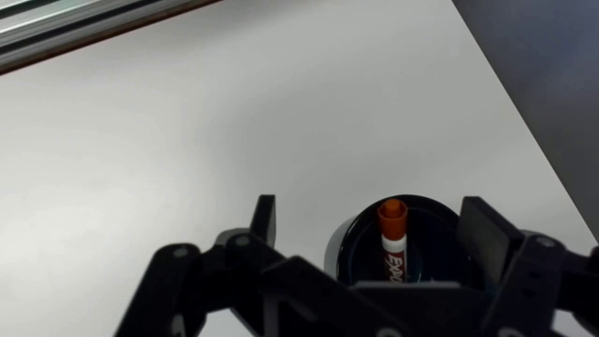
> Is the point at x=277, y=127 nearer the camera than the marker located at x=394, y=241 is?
No.
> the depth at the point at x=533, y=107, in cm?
Roughly 97.4 centimeters.
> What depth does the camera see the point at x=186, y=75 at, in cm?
Roughly 33.9 centimeters.
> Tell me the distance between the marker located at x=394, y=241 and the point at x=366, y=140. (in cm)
Just about 13.5 centimeters.
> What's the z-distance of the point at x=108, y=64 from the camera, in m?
0.335 meters, roughly.
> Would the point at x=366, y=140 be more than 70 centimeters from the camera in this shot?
No.
